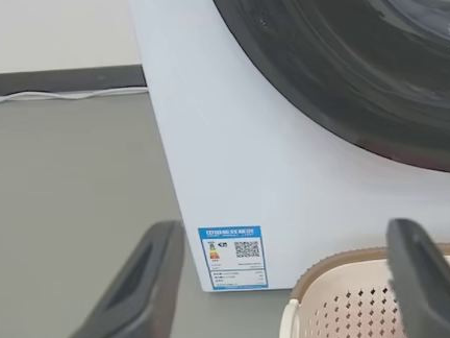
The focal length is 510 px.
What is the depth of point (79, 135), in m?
0.948
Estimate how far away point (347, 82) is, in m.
0.403
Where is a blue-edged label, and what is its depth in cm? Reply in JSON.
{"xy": [232, 244], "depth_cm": 56.5}
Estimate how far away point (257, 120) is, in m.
0.457
